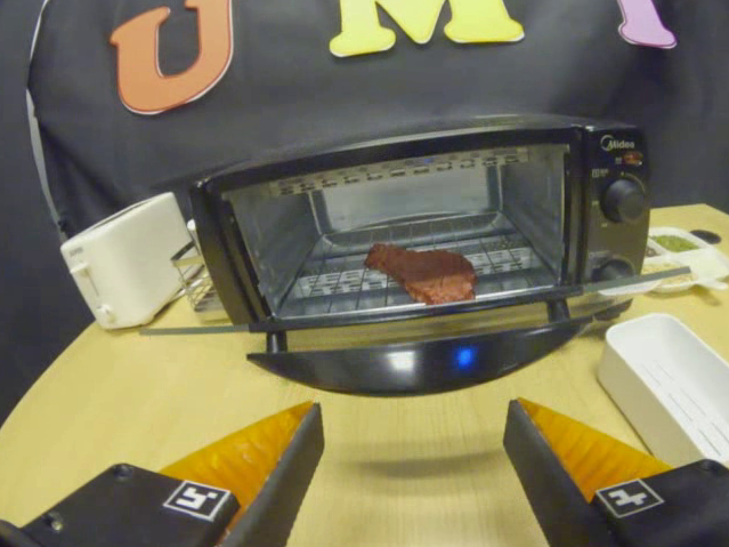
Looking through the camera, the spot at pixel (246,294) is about 280mm away.
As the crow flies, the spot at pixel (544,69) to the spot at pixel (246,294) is 632mm.
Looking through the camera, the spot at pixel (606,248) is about 226mm away.
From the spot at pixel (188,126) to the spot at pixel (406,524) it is 741mm.
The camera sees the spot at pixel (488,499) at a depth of 169mm.
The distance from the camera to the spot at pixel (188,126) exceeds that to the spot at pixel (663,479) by 536mm.
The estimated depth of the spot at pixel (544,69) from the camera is 496mm.
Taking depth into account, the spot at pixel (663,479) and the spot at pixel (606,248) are 216mm apart.
